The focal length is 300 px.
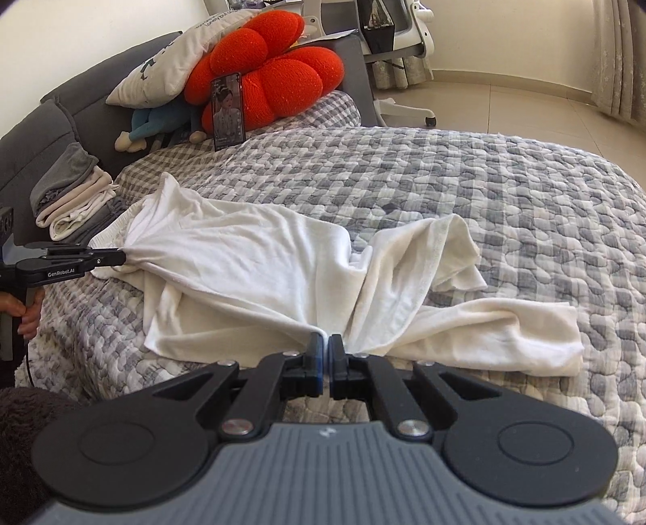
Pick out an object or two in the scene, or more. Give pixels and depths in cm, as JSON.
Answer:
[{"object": "grey-white pillow", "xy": [181, 56], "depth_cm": 51.9}]

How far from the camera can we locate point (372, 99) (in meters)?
0.906

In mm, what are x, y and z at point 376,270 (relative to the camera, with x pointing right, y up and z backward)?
(34, -1, -195)

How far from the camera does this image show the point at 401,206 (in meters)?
0.276

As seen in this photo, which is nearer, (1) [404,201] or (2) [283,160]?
(1) [404,201]

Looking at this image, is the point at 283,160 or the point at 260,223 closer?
the point at 260,223

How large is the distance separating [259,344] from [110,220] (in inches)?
21.62

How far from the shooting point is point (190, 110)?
0.718 metres

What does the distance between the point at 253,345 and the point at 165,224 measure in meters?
0.277

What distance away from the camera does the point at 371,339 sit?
156 millimetres

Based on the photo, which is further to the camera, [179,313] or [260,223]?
[260,223]

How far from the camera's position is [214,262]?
271mm

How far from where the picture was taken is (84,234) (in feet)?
1.566

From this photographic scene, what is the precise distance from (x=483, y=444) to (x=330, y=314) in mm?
135

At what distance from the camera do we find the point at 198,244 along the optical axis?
296 mm

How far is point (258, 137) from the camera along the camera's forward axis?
1.660 feet

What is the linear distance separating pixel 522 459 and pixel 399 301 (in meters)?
0.136

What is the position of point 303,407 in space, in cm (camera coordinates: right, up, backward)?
(-1.3, -8.5, -17.0)
